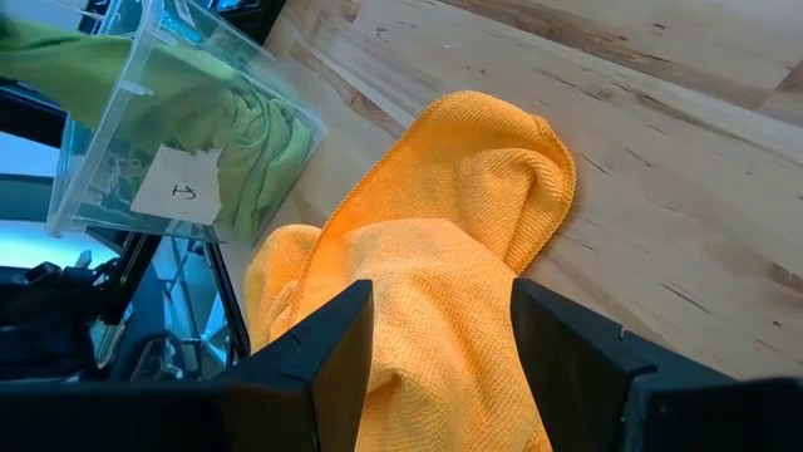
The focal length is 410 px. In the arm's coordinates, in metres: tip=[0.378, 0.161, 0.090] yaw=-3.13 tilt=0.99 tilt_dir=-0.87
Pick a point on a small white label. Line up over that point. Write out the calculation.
Small white label: pixel (177, 192)
Going straight down, the gripper lands at: (589, 325)
Gap right in the image: about -0.267 m
Gap up in the image: about 0.112 m
Image right, in the arm's axes = (cos(yaw), sin(yaw)) = (cos(-3.13), sin(-3.13)) = (-1.000, -0.012)
Image up, in the arm's axes = (-sin(yaw), cos(yaw)) = (0.012, -1.000)
Move = gap right * image right + gap up * image up = -0.267 * (-1.000, -0.012) + 0.112 * (0.012, -1.000) = (0.268, -0.109) m
Target = tip + move = (0.378, 0.161) + (0.268, -0.109) = (0.646, 0.052) m
Length of the move = sqrt(0.268^2 + (-0.109)^2) = 0.289 m
Already lined up (within 0.02 m)? 0.289 >= 0.02, so no
